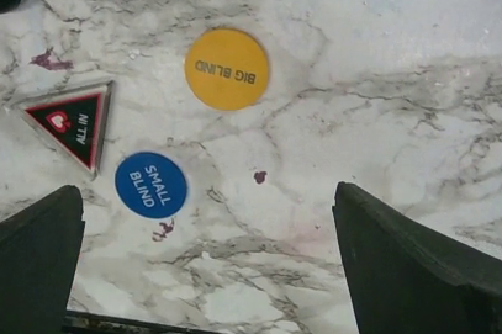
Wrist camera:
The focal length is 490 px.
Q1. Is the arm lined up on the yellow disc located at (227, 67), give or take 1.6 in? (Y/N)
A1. N

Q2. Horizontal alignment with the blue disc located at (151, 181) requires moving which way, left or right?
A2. left

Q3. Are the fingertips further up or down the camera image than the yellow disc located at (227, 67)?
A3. down

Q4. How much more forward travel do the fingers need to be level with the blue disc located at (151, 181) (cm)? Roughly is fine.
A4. 10

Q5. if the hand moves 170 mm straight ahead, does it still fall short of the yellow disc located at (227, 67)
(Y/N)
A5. N

